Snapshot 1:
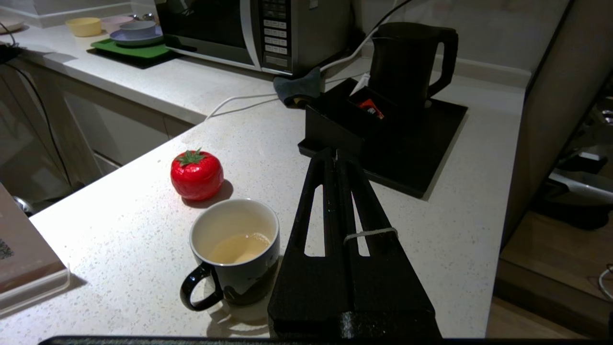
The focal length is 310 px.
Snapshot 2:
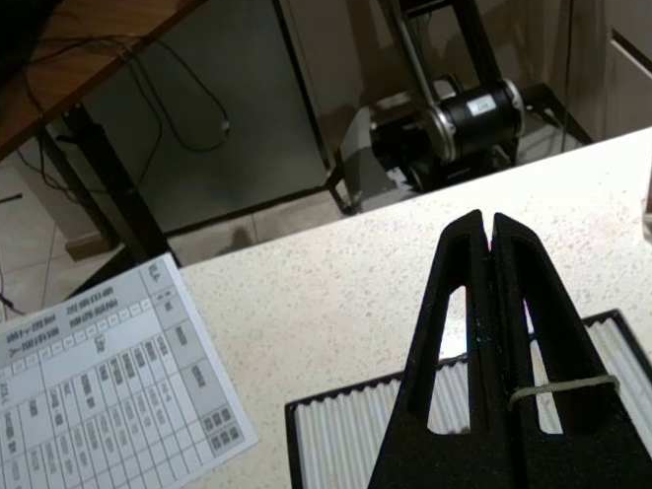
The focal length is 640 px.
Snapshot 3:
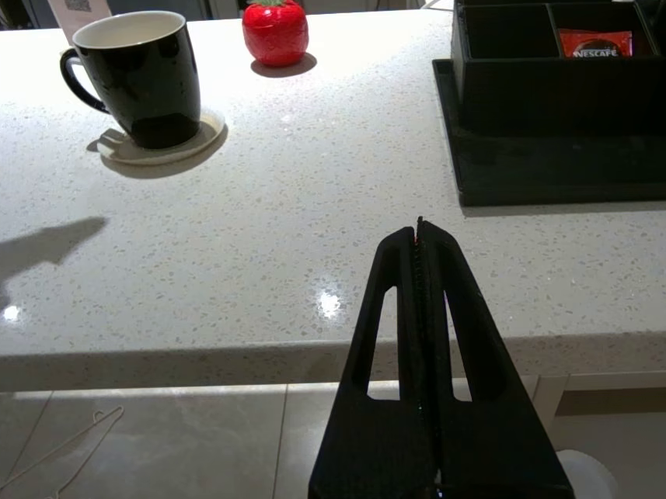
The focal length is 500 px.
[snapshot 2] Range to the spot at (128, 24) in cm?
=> ~104.7 cm.
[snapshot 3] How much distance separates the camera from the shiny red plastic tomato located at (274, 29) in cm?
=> ~55.0 cm.
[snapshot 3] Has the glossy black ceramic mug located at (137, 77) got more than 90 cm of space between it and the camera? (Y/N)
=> N.
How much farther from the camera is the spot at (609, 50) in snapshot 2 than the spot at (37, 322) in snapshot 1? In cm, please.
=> 107.5 cm.
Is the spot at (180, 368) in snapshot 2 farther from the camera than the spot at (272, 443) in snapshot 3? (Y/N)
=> N.
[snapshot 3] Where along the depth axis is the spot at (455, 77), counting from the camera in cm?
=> ~45.8 cm.
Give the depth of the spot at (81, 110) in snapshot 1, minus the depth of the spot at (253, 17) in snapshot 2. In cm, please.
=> -49.8 cm.
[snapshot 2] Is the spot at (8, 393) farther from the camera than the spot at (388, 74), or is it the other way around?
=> The spot at (388, 74).
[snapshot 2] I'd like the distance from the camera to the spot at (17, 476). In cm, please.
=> ~42.8 cm.
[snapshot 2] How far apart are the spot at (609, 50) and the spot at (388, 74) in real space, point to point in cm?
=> ~62.6 cm.
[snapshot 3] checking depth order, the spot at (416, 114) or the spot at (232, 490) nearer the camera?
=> The spot at (416, 114).
